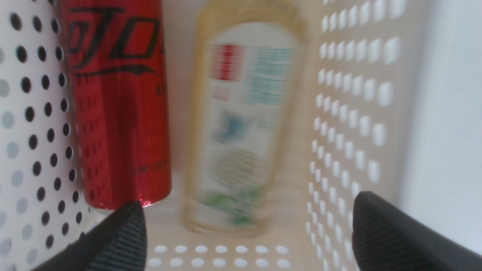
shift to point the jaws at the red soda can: 74 mm to the left; 19 mm up
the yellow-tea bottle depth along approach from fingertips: 102 mm
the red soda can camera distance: 192 mm
